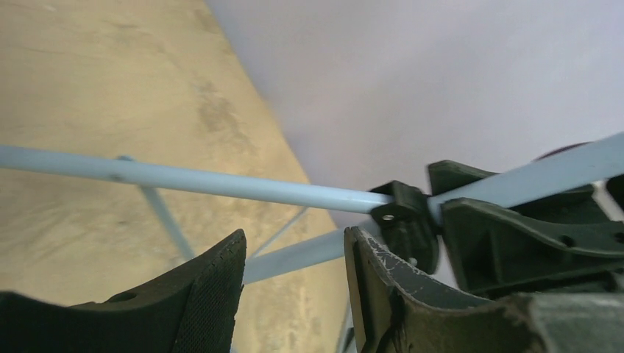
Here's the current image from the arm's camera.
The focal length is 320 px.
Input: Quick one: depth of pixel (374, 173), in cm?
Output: Roughly 62.7cm from the viewpoint.
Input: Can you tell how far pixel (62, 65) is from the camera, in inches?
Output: 11.6in or so.
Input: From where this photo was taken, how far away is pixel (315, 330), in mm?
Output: The depth is 472mm.
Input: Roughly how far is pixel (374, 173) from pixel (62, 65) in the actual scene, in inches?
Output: roughly 19.4in
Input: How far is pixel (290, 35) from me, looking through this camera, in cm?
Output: 56.4cm or so.
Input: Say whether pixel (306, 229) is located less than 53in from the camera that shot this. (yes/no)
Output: Yes
